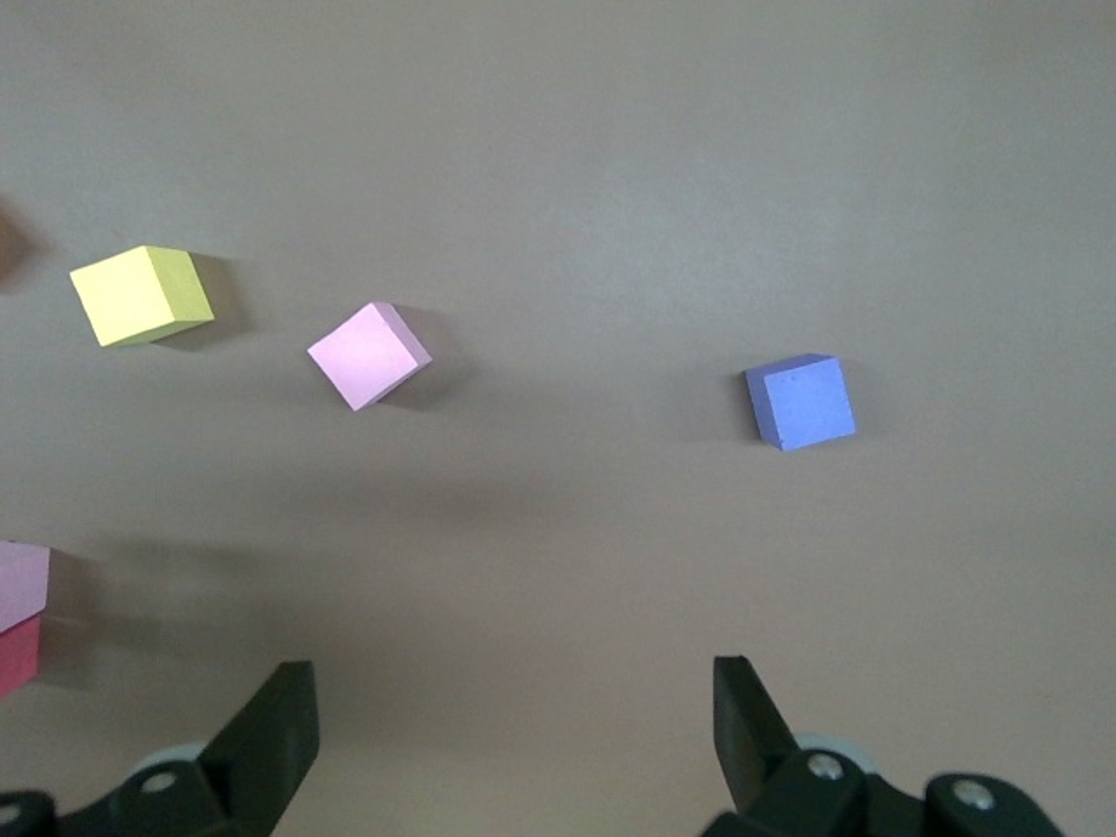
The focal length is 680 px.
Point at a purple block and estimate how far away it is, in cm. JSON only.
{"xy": [799, 396], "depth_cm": 51.3}
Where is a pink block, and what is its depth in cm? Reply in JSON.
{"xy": [370, 353], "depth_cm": 51.0}
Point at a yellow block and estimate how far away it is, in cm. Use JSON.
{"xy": [142, 295], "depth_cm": 50.6}
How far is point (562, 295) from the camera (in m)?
0.562
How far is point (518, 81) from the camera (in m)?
0.536
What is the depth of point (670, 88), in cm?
53.5
